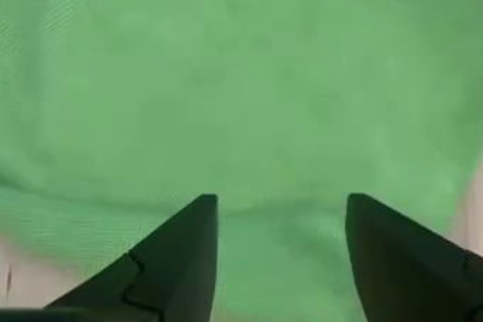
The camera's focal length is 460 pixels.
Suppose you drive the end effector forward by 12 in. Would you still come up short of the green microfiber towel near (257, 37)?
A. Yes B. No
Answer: B
